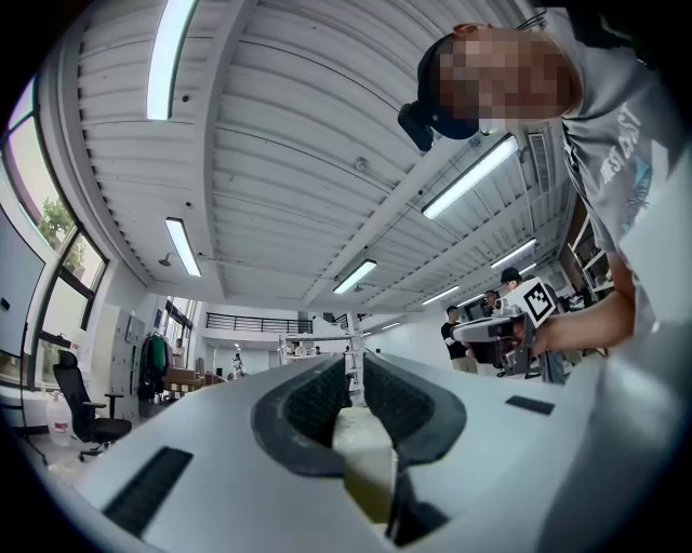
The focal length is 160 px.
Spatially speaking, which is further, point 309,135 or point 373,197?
point 373,197

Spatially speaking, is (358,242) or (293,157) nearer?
(293,157)

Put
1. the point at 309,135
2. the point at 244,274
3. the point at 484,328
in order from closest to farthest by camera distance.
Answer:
the point at 484,328 < the point at 309,135 < the point at 244,274

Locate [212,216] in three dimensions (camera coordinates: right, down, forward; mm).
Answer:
(-1635, -704, 1553)

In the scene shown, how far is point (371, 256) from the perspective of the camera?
2.90 metres

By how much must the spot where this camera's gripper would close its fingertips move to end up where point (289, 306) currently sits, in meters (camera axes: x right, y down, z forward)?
(-1.560, 0.745, 3.918)

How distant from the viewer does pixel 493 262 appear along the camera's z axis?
3.15 metres

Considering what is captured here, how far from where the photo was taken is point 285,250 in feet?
7.89

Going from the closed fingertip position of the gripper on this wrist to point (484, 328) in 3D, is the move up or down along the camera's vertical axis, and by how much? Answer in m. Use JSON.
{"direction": "down", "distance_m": 0.035}

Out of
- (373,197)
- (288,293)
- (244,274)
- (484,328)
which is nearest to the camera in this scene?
(484,328)

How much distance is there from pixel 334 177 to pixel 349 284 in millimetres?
1821

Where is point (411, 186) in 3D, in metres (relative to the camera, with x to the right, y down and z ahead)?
(0.669, -0.967, 1.582)

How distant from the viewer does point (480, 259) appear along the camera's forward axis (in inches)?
142.99

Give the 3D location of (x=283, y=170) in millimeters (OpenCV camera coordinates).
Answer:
(-635, -1022, 1361)

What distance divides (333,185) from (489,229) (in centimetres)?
292.0

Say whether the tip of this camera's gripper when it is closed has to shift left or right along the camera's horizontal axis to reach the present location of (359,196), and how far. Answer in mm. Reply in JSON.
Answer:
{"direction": "right", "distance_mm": 107}

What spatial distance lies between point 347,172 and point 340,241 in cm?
108.6

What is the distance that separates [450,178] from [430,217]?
60.4 cm

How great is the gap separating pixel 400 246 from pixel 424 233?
0.46 meters

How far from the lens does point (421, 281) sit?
424.4cm

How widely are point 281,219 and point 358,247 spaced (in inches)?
44.53

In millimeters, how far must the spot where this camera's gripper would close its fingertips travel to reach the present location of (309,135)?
1652

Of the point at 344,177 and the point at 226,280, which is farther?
the point at 226,280

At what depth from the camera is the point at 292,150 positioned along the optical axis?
3.982ft

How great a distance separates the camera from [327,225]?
2103 mm

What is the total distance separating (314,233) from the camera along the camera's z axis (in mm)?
2209

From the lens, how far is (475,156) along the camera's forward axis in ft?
4.39
